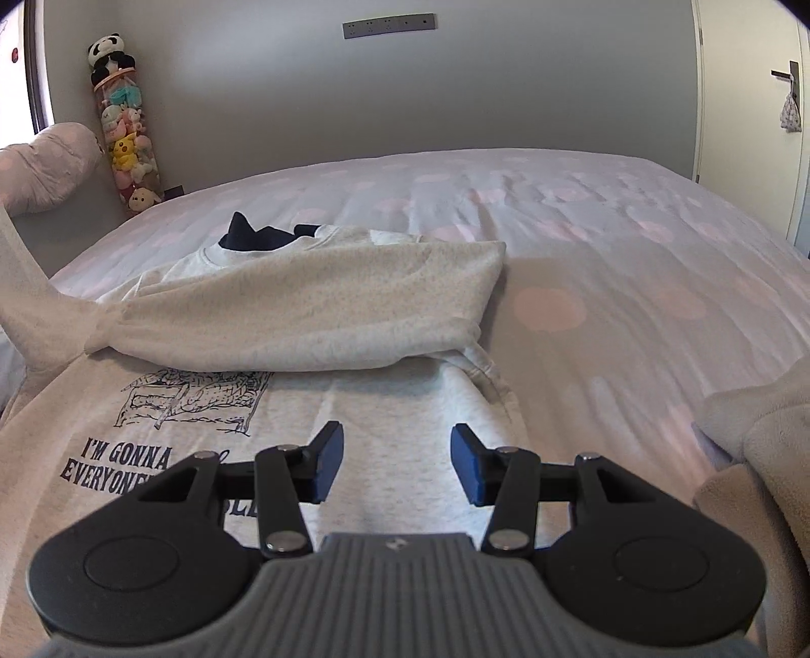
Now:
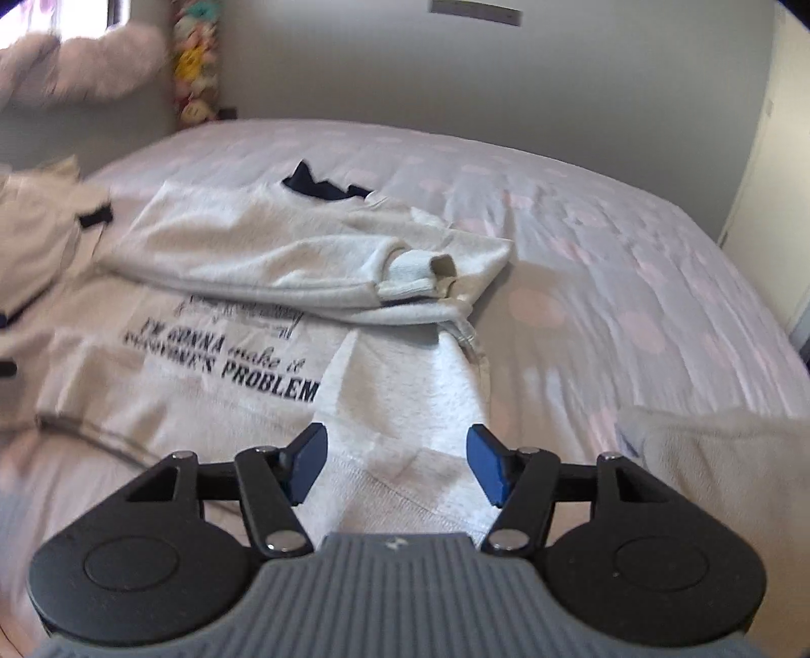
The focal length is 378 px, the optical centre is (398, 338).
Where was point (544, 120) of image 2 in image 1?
[488, 116]
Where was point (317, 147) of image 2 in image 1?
[260, 199]
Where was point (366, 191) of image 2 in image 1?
[313, 227]
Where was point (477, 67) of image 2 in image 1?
[407, 80]
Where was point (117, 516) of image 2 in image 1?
on the gripper
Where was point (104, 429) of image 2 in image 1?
hidden
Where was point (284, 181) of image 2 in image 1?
[221, 240]
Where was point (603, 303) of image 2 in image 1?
[623, 280]
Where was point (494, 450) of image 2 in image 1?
on the gripper
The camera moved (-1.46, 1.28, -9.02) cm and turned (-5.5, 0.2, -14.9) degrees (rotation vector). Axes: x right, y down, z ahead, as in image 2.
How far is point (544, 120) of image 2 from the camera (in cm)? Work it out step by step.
In image 1: (488, 116)
Lens distortion: too large to triangulate
Depth by eye: about 151.6 cm
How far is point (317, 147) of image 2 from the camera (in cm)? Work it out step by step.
In image 1: (260, 199)
Lens distortion: too large to triangulate
Depth by eye: about 79.5 cm
